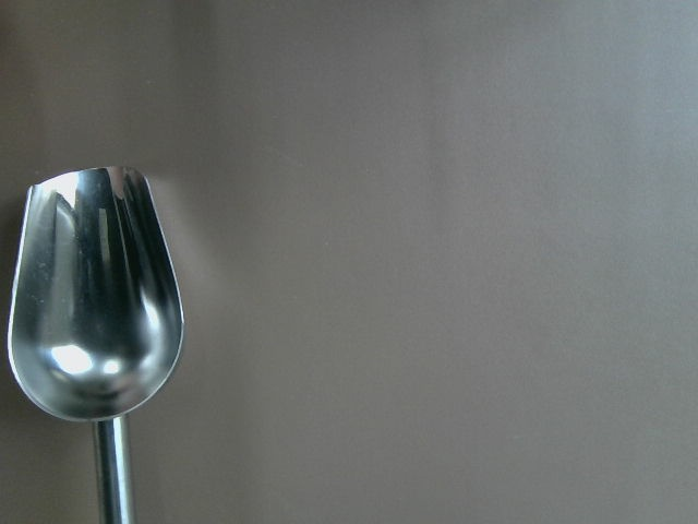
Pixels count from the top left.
The surface at column 168, row 264 is at a depth of 30.6 centimetres.
From where the picture was taken, the surface at column 243, row 34 is about 30.8 centimetres away.
The distance between the lens and the surface at column 160, row 16 is 30.5 centimetres.
The camera is separated from the surface at column 677, row 189 by 32.5 centimetres.
The surface at column 148, row 68 is at a depth of 30.7 centimetres.
The surface at column 576, row 426 appears at a camera distance of 33.4 centimetres.
A straight line from the surface at column 160, row 16 to the surface at column 650, row 258 would be 34.3 centimetres long.
